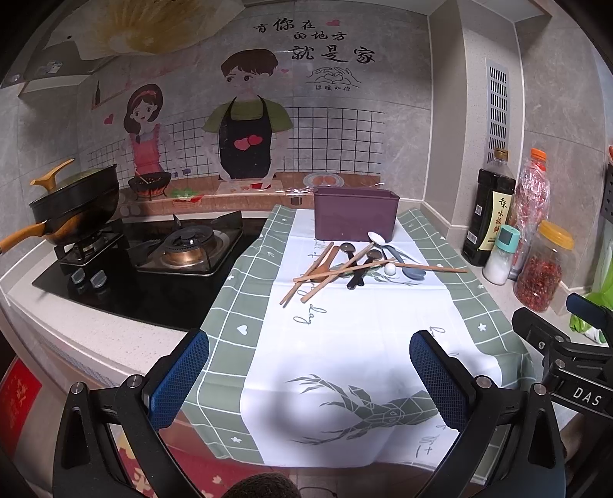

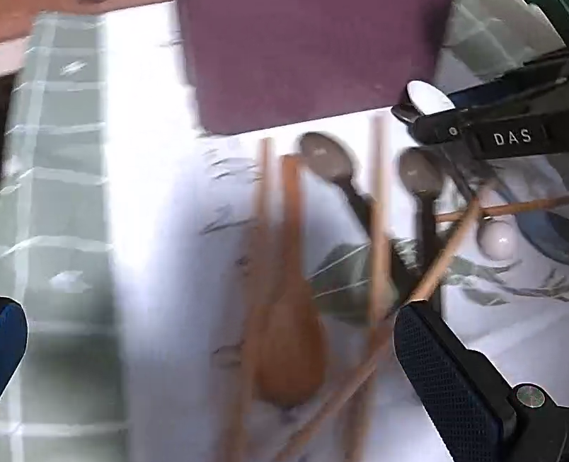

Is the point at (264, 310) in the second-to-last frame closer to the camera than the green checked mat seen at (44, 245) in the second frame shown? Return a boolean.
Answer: false
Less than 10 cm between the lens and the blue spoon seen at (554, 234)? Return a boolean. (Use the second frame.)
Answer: false
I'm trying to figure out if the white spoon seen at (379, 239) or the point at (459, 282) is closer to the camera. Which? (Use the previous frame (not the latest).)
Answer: the point at (459, 282)
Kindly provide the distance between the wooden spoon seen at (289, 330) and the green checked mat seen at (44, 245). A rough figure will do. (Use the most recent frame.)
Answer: 12 cm
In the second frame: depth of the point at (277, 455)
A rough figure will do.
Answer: 16 cm
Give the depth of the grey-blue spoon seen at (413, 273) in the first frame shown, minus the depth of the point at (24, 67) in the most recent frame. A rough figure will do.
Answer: 13 cm
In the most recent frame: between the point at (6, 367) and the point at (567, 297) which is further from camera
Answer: the point at (567, 297)
